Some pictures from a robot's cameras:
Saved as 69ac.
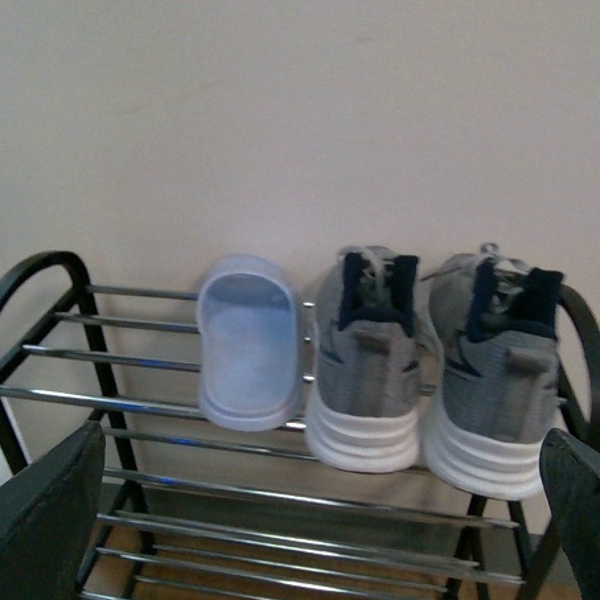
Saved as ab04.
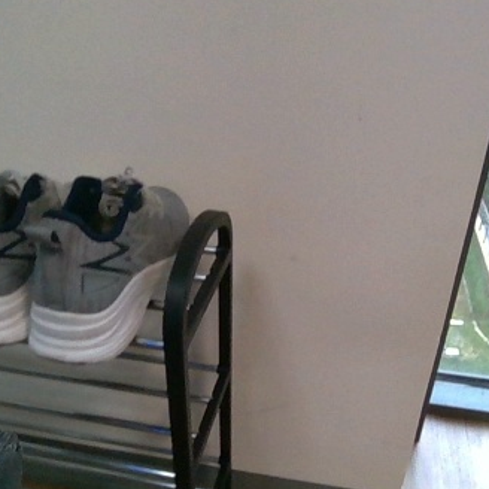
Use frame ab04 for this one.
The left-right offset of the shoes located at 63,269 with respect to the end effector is 5.1 inches to the left.
